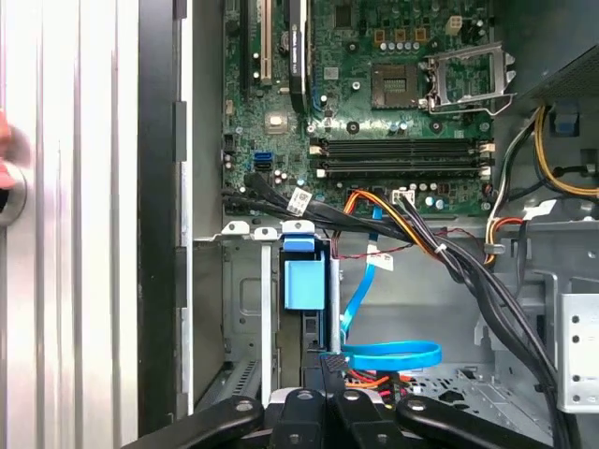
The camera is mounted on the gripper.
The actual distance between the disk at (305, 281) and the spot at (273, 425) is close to 3.8in.
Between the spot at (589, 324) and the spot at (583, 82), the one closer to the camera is the spot at (589, 324).
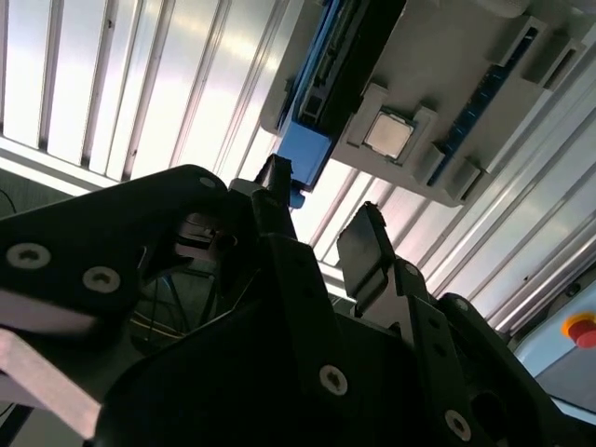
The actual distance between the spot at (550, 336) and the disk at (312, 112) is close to 15.7in.
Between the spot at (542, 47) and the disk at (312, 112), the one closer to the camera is the disk at (312, 112).
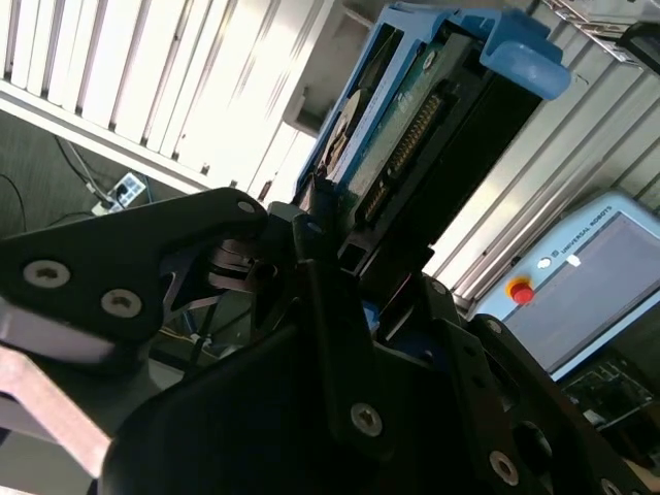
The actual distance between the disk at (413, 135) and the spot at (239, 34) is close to 16.0in.
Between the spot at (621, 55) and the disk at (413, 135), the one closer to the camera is the disk at (413, 135).
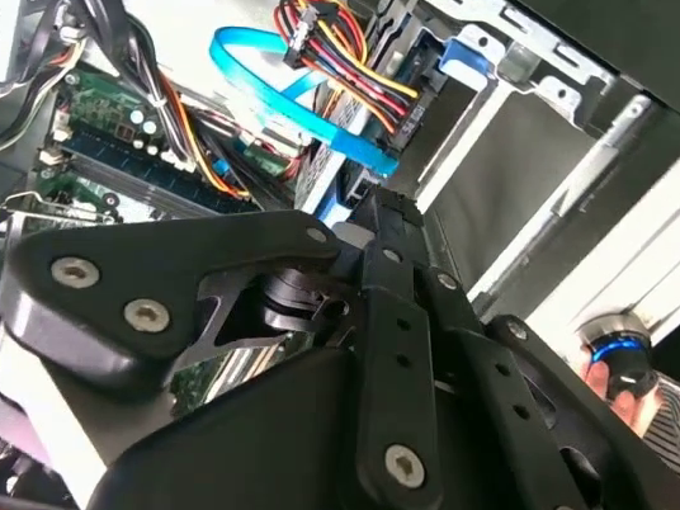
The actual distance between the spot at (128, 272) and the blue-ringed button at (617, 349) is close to 17.8in.
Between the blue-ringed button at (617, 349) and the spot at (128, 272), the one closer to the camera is the spot at (128, 272).
